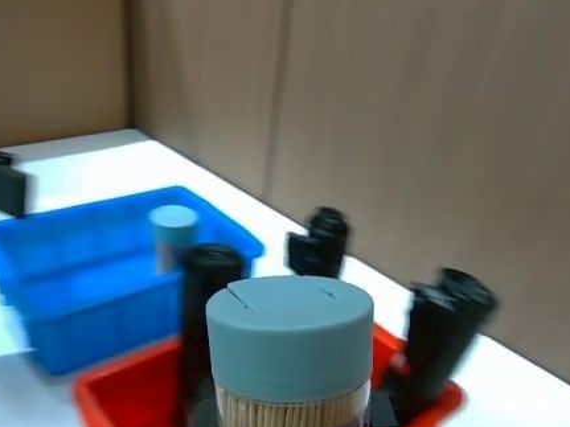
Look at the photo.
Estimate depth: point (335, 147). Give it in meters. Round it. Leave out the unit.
0.67
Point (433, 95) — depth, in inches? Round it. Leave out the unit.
22
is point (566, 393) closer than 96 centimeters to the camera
yes
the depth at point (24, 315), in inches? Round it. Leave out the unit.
16
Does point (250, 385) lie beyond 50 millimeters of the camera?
yes
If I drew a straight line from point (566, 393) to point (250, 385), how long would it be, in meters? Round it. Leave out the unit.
0.50
